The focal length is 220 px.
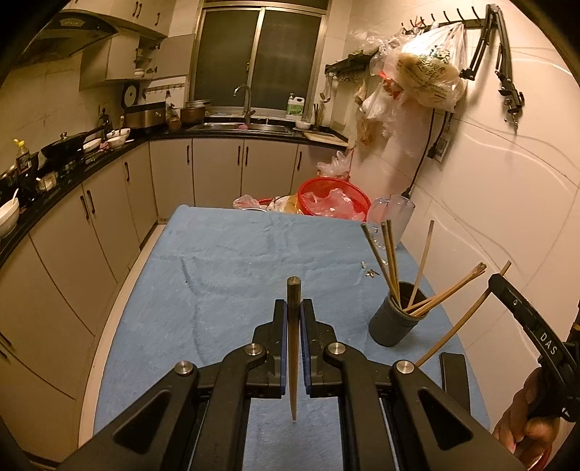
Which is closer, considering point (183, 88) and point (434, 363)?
point (434, 363)

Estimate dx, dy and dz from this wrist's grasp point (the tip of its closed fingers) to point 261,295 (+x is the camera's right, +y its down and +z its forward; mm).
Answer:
(-52, 54, 281)

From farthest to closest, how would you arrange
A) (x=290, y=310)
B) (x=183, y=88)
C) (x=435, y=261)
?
1. (x=183, y=88)
2. (x=435, y=261)
3. (x=290, y=310)

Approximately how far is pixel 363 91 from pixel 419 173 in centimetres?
72.6

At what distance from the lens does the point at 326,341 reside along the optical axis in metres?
0.084

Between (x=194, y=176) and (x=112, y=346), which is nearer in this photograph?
(x=112, y=346)

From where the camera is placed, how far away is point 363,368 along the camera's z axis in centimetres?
6.6

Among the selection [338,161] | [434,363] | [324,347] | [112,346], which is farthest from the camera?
[338,161]

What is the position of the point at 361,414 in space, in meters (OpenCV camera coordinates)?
(0.020, 0.046, 0.046)

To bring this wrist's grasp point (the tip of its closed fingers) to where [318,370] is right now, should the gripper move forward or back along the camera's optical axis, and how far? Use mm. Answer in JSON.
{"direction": "back", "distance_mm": 62}

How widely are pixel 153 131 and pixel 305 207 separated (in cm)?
127.6

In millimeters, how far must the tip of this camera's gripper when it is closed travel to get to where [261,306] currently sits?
276

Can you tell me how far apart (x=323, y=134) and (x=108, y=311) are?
6.303 feet

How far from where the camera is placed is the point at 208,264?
449 mm

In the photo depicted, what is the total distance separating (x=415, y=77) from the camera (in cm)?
41.8

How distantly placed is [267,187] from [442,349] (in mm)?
1466

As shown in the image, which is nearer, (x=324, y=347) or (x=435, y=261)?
(x=324, y=347)

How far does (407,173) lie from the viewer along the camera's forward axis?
2.529 ft

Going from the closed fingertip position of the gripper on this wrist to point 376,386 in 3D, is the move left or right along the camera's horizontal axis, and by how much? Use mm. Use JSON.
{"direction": "right", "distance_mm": 31}

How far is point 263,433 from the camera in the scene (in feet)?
0.718

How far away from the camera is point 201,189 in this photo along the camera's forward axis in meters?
1.527

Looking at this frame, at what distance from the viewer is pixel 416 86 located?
44.5 centimetres

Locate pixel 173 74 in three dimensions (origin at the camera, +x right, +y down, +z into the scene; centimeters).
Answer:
(-101.4, -152.3, 129.4)

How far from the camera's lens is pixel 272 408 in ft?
0.826

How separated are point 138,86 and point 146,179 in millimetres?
999

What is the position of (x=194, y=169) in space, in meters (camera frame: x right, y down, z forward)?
(-0.681, -0.563, 1.418)

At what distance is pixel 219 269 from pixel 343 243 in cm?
33.0
